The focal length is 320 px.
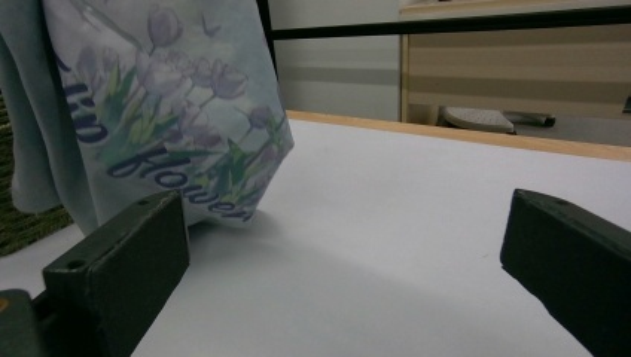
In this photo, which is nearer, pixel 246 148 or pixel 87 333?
pixel 87 333

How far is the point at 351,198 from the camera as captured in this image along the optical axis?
35.0cm

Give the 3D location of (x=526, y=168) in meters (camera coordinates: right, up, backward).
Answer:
(0.239, 0.011, -0.363)

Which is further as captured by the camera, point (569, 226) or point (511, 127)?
point (511, 127)

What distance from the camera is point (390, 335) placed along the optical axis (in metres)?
0.206

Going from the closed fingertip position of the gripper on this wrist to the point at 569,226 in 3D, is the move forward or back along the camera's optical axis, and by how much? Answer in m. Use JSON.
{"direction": "back", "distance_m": 0.038}

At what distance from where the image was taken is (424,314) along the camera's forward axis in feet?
0.708

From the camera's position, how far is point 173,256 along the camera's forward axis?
83mm

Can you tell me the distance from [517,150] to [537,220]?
37.9 cm

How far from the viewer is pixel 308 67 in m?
1.792

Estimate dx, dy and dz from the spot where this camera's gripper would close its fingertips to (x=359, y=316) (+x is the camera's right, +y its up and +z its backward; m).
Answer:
(0.022, -0.088, -0.108)

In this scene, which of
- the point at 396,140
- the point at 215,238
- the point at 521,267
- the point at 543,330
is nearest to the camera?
the point at 521,267

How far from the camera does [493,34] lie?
4.075ft

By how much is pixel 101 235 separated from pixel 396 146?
0.419 m

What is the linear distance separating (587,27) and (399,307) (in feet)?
4.327

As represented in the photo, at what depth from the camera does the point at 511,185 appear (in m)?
0.338

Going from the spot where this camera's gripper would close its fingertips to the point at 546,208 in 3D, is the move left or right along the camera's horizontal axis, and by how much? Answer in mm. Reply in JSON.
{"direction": "right", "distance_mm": 49}

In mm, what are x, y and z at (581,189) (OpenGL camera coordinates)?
(262, -11, -316)

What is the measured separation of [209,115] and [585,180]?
0.369 m

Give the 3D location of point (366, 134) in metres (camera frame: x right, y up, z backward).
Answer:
(0.081, 0.068, -0.505)

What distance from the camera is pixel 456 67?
1387 mm

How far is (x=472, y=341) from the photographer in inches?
7.70

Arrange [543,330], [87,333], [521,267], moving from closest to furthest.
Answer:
[87,333] → [521,267] → [543,330]

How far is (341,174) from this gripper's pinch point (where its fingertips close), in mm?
288

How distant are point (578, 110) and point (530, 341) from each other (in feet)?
4.281

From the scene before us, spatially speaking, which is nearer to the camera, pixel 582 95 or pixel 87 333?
pixel 87 333

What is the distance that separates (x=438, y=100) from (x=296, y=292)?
146.8cm
